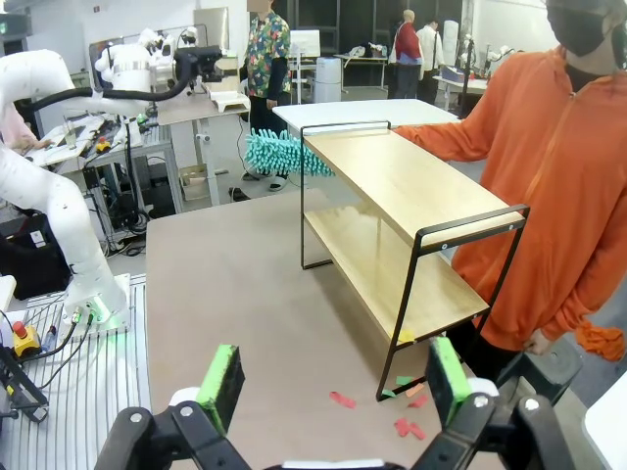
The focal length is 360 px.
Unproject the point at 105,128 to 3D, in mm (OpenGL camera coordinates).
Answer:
(-1662, 975, -2563)

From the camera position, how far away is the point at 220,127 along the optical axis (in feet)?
12.989

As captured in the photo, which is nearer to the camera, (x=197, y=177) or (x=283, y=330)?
(x=283, y=330)

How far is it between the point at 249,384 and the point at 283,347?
0.347ft

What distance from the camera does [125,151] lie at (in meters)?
2.040

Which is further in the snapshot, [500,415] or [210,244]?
[210,244]

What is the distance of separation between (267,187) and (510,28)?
4.087m

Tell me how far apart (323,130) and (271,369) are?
0.487 meters

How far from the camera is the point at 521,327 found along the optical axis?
22.85 inches

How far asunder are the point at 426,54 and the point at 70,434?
5.019m

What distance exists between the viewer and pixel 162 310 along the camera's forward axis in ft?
2.631

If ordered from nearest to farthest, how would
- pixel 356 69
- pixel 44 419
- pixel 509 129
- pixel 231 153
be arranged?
1. pixel 509 129
2. pixel 44 419
3. pixel 231 153
4. pixel 356 69

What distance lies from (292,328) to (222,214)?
54.1 centimetres

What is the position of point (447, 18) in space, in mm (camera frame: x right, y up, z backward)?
(2147, 3417, -4309)

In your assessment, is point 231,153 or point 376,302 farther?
point 231,153

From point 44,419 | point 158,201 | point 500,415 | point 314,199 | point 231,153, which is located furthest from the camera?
point 231,153

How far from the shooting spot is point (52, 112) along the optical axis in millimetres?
3832

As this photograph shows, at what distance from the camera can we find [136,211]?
2.533 m

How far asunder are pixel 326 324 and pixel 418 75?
4449 mm

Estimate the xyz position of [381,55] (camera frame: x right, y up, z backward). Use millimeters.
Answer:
(1231, 3030, -5065)

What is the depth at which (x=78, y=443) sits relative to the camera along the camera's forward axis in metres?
0.620

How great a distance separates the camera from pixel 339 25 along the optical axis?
15.552 feet

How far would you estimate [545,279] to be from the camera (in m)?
0.510
